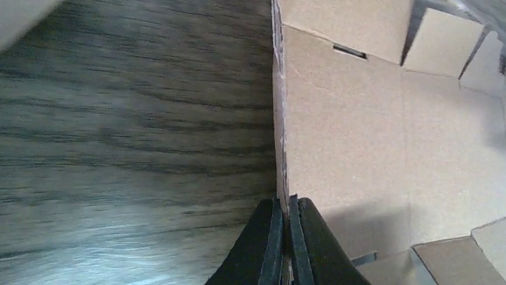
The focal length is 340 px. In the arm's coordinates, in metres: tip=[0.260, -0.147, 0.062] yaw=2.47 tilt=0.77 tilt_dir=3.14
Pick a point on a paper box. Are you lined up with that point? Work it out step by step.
Paper box: pixel (407, 146)
Where the gripper would land if lowered straight down: (203, 181)
Error right in the image ≈ 0.131 m
Error up in the image ≈ 0.003 m
Image right, in the arm's axes = (cos(yaw), sin(yaw)) = (cos(2.47), sin(2.47)) = (-0.783, 0.622)
Image up, in the arm's axes = (-sin(yaw), cos(yaw)) = (-0.622, -0.783)
Move = error right × image right + error up × image up = 0.131 × (-0.783, 0.622) + 0.003 × (-0.622, -0.783) = (-0.104, 0.079) m
Goal = tip + move = (0.260, -0.147) + (-0.104, 0.079) = (0.156, -0.068) m
Length of the move = √((-0.104)² + 0.079²) = 0.131 m
Lined up (within 0.02 m)? 0.131 ≥ 0.02, so no
